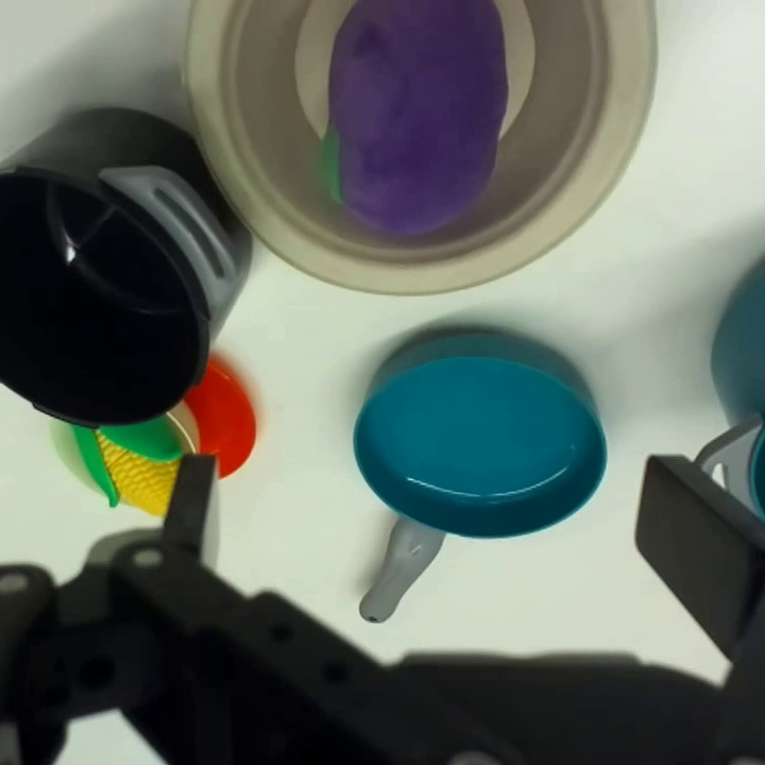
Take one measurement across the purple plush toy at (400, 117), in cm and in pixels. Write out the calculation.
Physical size ≈ 5.7 cm
Opposite edges: (330, 117), (503, 117)
Apparent size = 503 − 330 = 173 px
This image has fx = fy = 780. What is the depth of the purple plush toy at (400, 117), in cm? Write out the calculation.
Distance = focal length × physical size ÷ apparent size = 780 × 5.7 ÷ 173 = 25.7 cm
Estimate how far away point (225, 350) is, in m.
0.398
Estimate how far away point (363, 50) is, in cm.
24.7
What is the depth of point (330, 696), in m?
0.082
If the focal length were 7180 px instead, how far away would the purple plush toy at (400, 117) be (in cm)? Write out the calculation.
Distance = focal length × physical size ÷ apparent size = 7180 × 5.7 ÷ 173 = 236.6 cm
